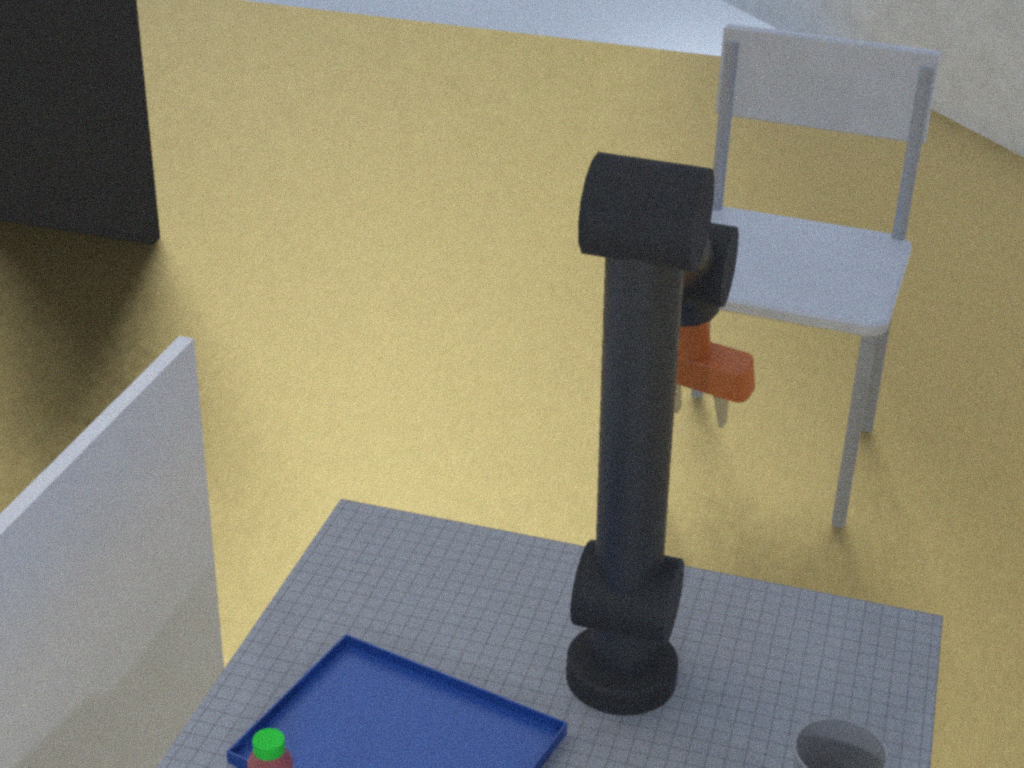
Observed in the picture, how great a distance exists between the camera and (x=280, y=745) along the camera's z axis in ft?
4.774

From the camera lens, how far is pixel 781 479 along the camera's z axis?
319.6cm

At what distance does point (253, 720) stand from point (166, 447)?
42.4 centimetres

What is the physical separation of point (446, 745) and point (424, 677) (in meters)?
0.107

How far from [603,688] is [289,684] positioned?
0.340m

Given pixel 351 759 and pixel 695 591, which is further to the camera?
pixel 695 591

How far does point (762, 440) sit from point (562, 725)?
180.1cm

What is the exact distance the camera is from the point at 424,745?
5.208ft

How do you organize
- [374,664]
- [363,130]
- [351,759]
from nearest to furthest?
[351,759], [374,664], [363,130]

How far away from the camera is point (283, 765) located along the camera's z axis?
1.463 metres

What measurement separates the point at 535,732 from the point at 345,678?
0.219 meters

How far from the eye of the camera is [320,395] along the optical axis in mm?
3438

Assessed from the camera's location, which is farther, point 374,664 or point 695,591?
point 695,591

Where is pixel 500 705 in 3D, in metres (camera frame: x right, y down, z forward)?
(-0.012, 0.342, 1.639)

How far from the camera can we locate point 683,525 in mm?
3048

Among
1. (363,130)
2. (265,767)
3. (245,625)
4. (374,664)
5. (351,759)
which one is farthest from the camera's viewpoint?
(363,130)

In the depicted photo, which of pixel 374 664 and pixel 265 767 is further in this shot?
pixel 374 664

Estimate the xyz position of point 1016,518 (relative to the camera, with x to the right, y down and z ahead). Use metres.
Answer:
(1.013, 0.270, 3.097)

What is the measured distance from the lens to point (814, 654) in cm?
173.1

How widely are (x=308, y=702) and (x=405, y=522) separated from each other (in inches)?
13.52

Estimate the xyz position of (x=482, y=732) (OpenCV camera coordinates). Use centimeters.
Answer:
(-3.1, 36.3, 160.6)

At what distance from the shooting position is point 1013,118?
15.635 feet

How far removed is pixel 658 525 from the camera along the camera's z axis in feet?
5.043
